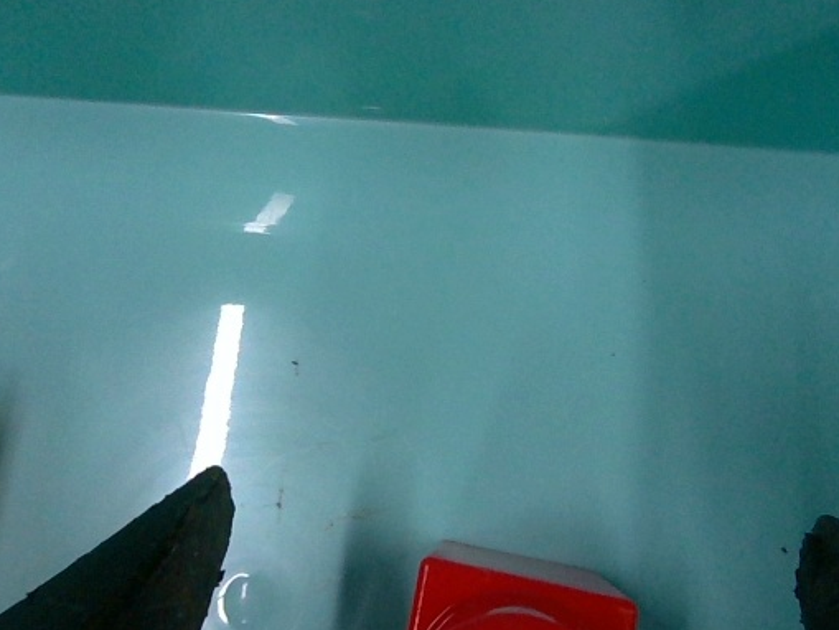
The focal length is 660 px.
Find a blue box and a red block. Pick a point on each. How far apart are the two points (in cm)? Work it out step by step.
Blue box: at (467, 276), depth ≈ 13.3 cm
Red block: at (516, 624), depth ≈ 8.0 cm
Gap in the image plane ≈ 4.5 cm
Depth gap = 13.3 - 8.0 = 5.3 cm
Straight-line distance = sqrt(gap in the image plane^2 + depth gap^2) = sqrt(4.5^2 + 5.3^2) = 7.0 cm
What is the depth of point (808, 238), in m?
0.129
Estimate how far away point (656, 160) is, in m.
0.134
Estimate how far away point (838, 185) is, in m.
0.131
